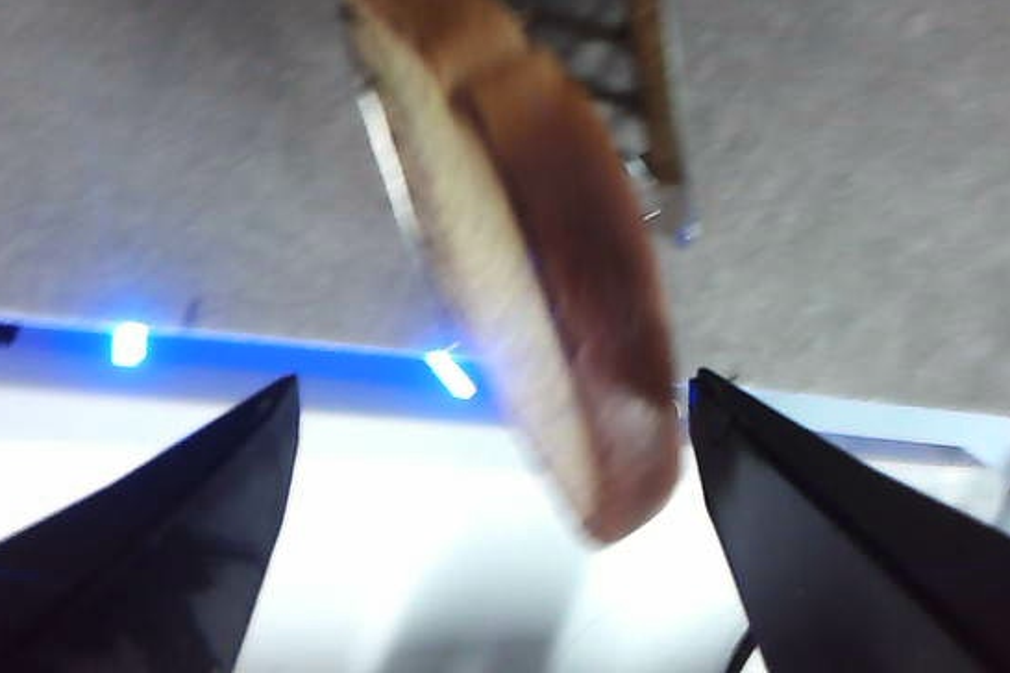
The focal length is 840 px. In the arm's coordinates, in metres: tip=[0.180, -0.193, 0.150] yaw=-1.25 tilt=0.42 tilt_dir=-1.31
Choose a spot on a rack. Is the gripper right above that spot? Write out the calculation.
Rack: pixel (642, 63)
Spot straight below the gripper: (298, 168)
Gap right in the image ≈ 0.114 m
Gap up in the image ≈ 0.022 m
Image right, in the arm's axes = (cos(yaw), sin(yaw)) = (cos(-1.25), sin(-1.25)) = (0.315, -0.949)
Image up, in the arm's axes = (-sin(yaw), cos(yaw)) = (0.949, 0.315)
Move = gap right · image right + gap up · image up = 0.114 · (0.315, -0.949) + 0.022 · (0.949, 0.315) = (0.057, -0.101) m
New position = tip + move = (0.180, -0.193) + (0.057, -0.101) = (0.237, -0.294) m
Distance to move = √(0.057² + (-0.101)²) = 0.116 m
Lined up (within 0.02 m)? 0.116 ≥ 0.02, so no
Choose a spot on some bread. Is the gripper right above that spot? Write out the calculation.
Bread: pixel (518, 230)
Spot straight below the gripper: (298, 168)
Gap right in the image ≈ 0.015 m
Gap up in the image ≈ 0.022 m (as if seen from straight overhead; perspective puts the point's pixel below the landing spot)
Image right, in the arm's axes = (cos(yaw), sin(yaw)) = (cos(-1.25), sin(-1.25)) = (0.315, -0.949)
Image up, in the arm's axes = (-sin(yaw), cos(yaw)) = (0.949, 0.315)
Move = gap right · image right + gap up · image up = 0.015 · (0.315, -0.949) + 0.022 · (0.949, 0.315) = (0.026, -0.007) m
New position = tip + move = (0.180, -0.193) + (0.026, -0.007) = (0.206, -0.200) m
Distance to move = √(0.026² + (-0.007)²) = 0.027 m
Lined up (within 0.02 m)? 0.027 ≥ 0.02, so no
